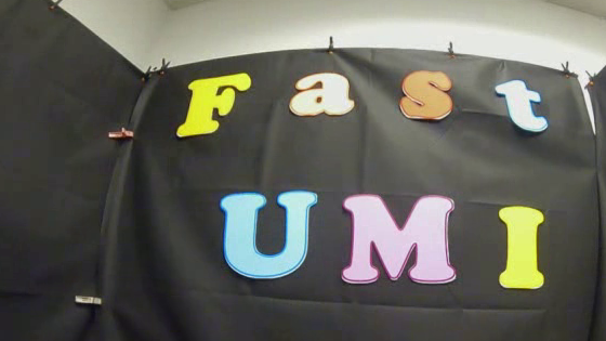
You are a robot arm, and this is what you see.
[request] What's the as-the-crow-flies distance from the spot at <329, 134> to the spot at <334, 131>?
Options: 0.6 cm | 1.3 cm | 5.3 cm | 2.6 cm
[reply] 2.6 cm
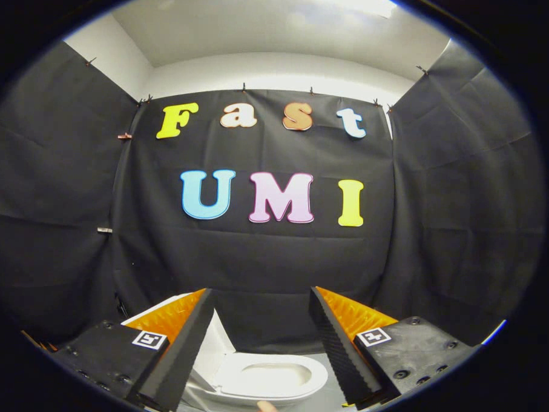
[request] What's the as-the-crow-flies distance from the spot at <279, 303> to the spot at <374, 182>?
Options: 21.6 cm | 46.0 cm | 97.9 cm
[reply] 97.9 cm
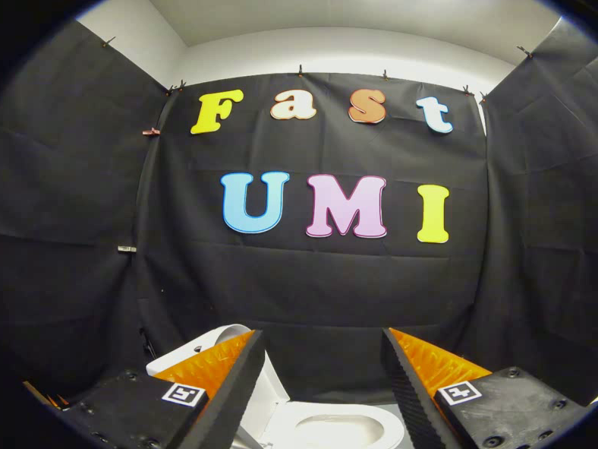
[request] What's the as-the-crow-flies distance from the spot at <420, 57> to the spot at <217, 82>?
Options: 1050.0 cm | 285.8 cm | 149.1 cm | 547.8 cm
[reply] 149.1 cm
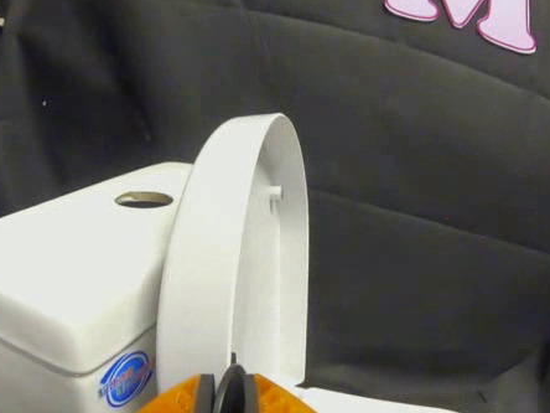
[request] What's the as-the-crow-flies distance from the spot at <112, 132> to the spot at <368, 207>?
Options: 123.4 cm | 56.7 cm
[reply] 56.7 cm
